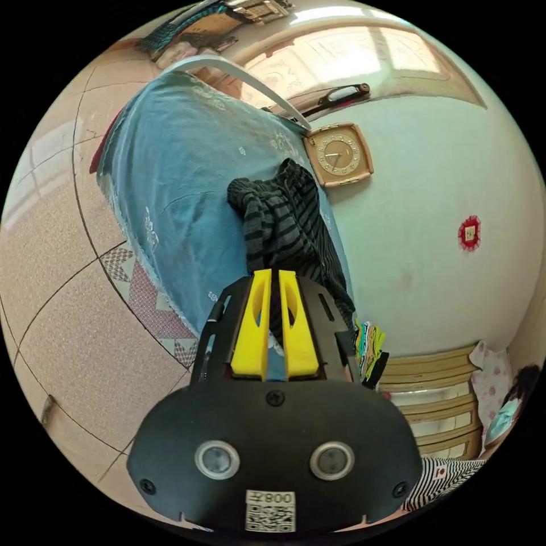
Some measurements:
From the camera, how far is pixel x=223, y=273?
30.9 centimeters.
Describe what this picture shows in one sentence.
A fisheye view shows a black gripper with yellow fingers over a bed with a blue cover and a dark striped garment, beside a pale wall with a square clock, in a room with a tiled floor.
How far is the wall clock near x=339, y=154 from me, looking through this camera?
About 84.0 centimeters from the camera.
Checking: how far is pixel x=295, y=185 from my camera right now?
Roughly 48.8 centimeters.
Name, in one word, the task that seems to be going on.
Tidying
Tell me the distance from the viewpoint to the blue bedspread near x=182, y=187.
Close to 22.7 centimeters.
